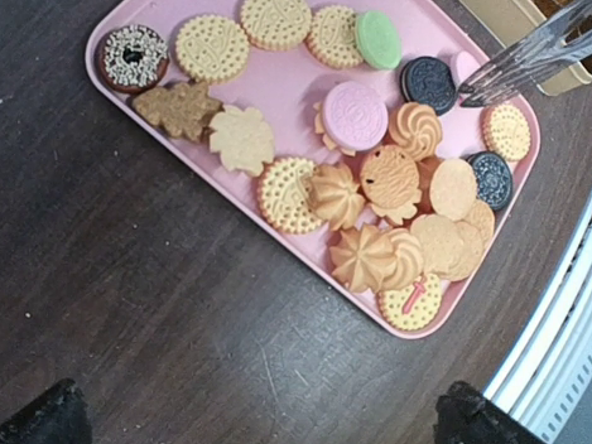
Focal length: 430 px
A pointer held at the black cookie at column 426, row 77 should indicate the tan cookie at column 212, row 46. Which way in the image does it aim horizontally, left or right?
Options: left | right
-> left
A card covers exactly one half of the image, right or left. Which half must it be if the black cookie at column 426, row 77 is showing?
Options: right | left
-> left
